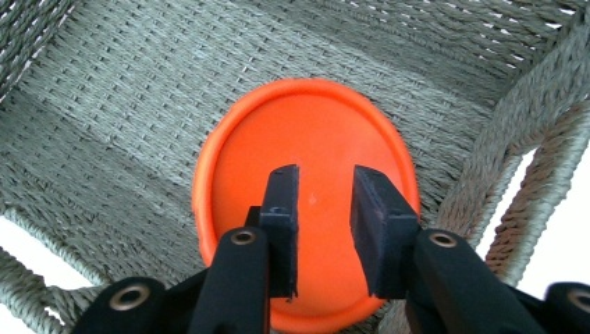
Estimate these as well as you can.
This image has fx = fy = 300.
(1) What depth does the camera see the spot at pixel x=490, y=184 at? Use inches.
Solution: Around 6.2 inches.
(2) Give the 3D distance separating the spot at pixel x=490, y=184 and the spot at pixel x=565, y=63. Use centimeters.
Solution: That's roughly 6.7 centimeters.
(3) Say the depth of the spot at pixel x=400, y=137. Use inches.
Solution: It's roughly 8.1 inches from the lens.
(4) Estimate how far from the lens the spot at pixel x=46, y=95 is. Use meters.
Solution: That's 0.276 meters.
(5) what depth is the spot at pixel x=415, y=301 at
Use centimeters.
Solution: That's 6.7 centimeters.
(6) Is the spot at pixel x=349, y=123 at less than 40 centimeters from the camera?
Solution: yes
